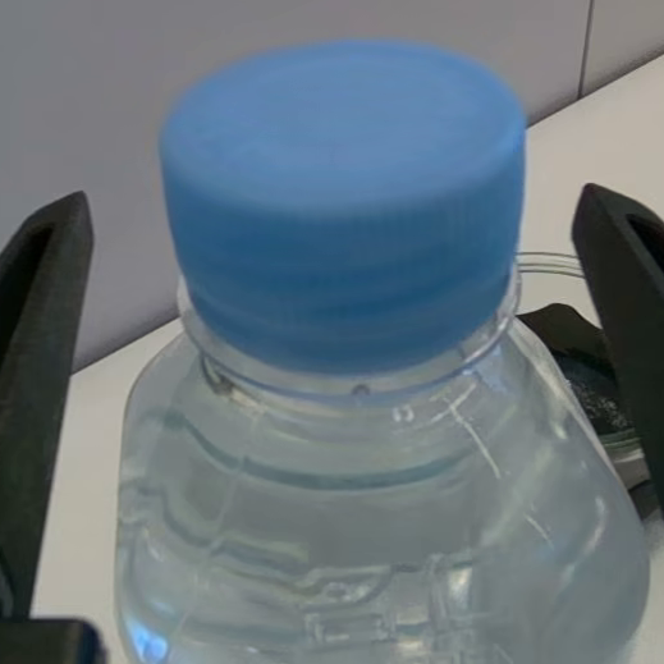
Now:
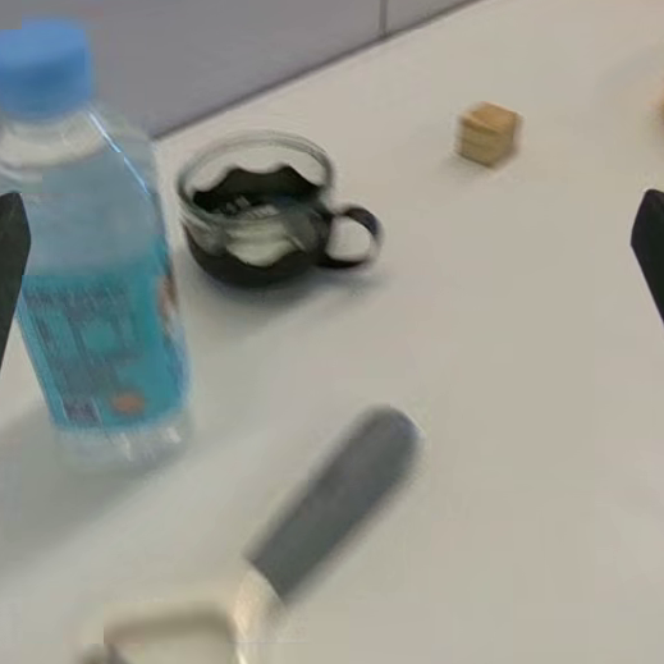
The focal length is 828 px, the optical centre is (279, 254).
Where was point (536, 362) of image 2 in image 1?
out of view
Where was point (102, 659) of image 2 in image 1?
out of view
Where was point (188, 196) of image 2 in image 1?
hidden
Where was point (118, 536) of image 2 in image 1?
out of view
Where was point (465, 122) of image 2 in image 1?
out of view
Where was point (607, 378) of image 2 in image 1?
out of view
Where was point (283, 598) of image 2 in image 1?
out of view
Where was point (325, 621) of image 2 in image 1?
out of view
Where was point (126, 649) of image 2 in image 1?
out of view
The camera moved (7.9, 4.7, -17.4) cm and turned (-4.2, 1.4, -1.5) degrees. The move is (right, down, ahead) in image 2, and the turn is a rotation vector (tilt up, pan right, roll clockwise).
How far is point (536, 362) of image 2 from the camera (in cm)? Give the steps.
Same point in image 1: out of view, so can't triangulate
Depth ≈ 36.5 cm
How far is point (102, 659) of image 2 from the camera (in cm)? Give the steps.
Same point in image 1: out of view, so can't triangulate
Depth ≈ 27.4 cm
